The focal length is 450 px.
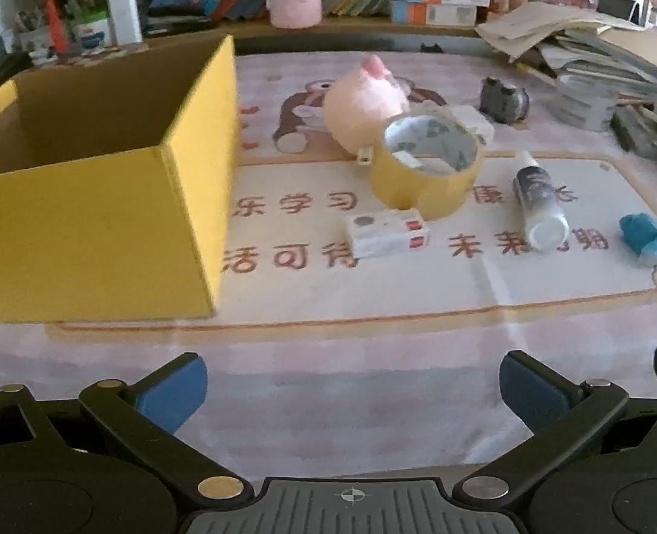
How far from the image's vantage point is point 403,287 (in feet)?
0.946

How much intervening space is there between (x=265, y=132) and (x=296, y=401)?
299 millimetres

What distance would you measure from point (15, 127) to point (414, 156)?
396 mm

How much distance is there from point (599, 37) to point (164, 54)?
0.546 m

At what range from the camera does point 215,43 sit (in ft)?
1.138

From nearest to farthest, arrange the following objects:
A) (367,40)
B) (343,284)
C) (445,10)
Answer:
(343,284) → (445,10) → (367,40)

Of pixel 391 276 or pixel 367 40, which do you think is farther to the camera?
pixel 367 40

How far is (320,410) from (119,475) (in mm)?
201

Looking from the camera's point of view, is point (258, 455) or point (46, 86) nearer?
point (258, 455)

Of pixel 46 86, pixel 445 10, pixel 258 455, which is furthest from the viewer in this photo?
pixel 445 10

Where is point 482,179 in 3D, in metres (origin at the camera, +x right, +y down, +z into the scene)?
(0.136, -0.077, 0.379)

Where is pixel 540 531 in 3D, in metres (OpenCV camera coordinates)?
(0.028, 0.036, 0.048)

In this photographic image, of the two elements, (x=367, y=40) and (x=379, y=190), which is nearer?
(x=379, y=190)

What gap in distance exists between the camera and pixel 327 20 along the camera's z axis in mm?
688

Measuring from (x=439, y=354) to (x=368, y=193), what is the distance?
0.164 m

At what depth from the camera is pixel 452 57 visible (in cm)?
64.4

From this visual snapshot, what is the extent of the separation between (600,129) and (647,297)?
0.286 m

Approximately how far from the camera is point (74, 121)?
381 millimetres

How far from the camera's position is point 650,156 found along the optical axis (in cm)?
41.2

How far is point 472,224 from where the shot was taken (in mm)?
333

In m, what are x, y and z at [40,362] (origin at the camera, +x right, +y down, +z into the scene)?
(-0.193, 0.066, 0.253)

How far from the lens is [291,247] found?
0.321 m

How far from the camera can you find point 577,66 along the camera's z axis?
20.02 inches
